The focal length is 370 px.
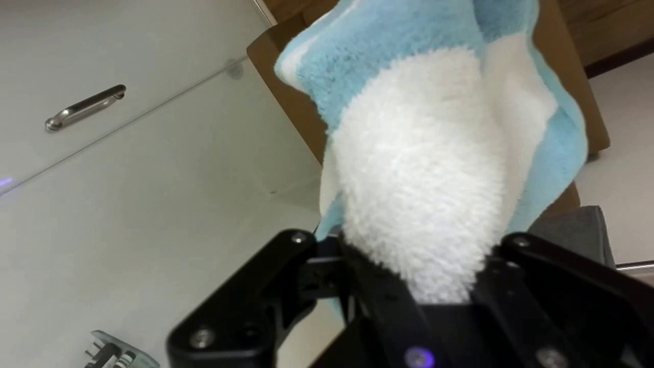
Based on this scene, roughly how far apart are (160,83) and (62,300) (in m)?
0.72

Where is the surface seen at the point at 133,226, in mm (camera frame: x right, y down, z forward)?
(-573, 122, 1093)

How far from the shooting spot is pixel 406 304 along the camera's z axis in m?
0.09

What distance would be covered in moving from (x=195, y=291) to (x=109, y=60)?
2.497 feet

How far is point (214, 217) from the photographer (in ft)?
4.44

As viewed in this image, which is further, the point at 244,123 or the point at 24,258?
the point at 244,123

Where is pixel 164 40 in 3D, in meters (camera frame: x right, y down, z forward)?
(-0.581, -0.508, 1.320)

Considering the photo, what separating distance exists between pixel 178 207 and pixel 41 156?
0.40 metres

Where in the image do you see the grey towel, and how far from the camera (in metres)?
[577,232], 0.669 metres

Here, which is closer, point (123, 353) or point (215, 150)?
point (123, 353)

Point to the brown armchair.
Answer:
(297, 105)

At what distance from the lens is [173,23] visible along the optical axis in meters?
1.38

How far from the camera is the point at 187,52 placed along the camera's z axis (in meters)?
1.39

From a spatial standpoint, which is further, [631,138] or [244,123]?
[244,123]

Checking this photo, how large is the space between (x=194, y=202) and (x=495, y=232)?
1.29m

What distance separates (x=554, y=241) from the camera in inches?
26.80

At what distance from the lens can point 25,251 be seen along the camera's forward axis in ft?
2.88

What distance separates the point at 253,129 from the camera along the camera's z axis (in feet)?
5.27

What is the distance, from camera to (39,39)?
39.32 inches
